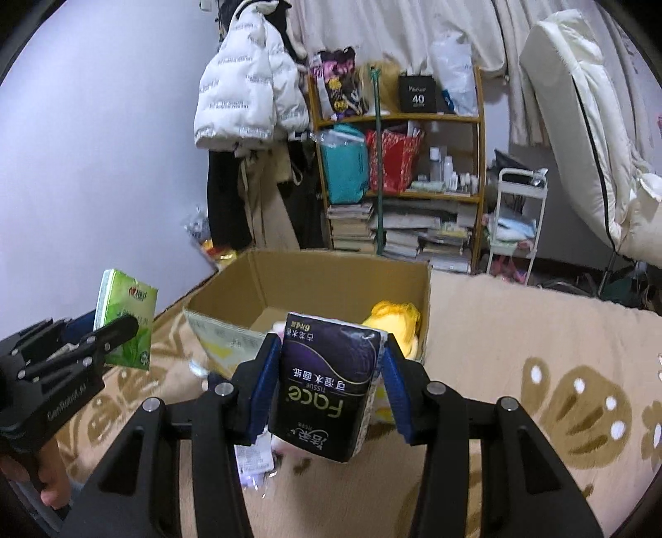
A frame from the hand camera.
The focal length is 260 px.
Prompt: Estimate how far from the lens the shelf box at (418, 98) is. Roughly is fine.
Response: Close to 30 in.

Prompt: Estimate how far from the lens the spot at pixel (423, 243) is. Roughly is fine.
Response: Close to 42 in.

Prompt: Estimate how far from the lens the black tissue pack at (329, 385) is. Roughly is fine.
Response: Close to 4 in.

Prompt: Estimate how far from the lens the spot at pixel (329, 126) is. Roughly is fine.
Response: Close to 37 in.

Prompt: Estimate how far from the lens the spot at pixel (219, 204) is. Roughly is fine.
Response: Close to 39 in.

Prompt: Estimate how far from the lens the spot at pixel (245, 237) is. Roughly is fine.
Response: Close to 43 in.

